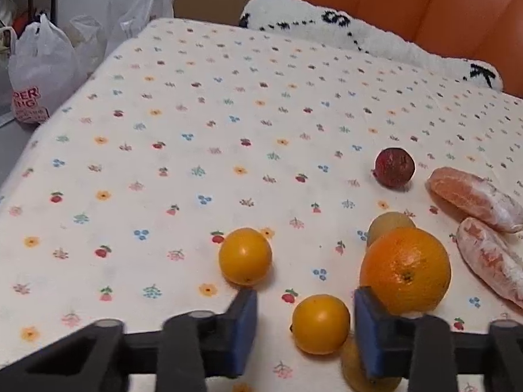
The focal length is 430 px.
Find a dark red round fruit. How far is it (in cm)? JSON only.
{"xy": [393, 167], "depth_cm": 26.8}
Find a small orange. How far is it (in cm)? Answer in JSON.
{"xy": [406, 266], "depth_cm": 17.7}
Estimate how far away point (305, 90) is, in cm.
35.4
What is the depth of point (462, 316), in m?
0.209
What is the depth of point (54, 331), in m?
0.145
